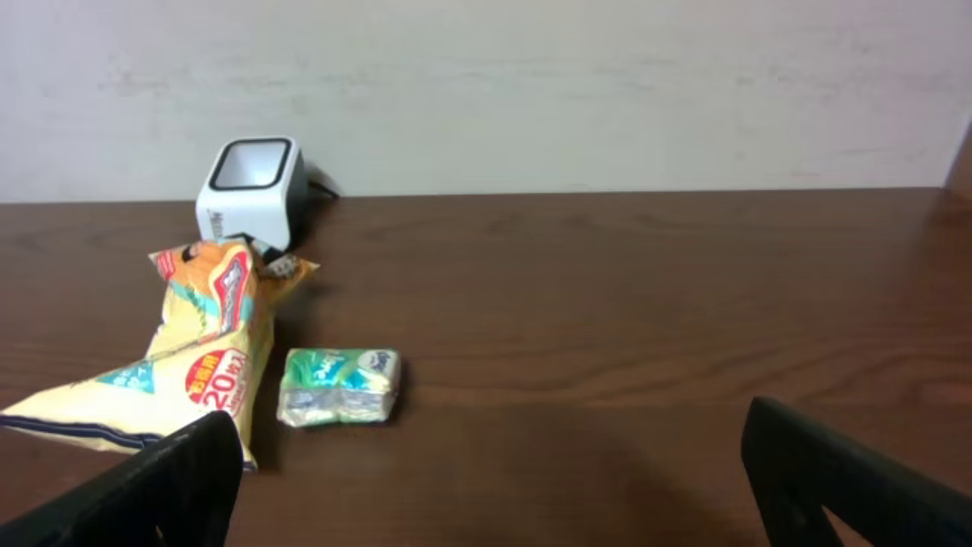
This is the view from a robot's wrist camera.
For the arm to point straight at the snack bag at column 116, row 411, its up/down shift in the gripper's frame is 10 cm down.
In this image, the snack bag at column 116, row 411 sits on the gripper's left.
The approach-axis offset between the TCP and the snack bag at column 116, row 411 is 13 cm.
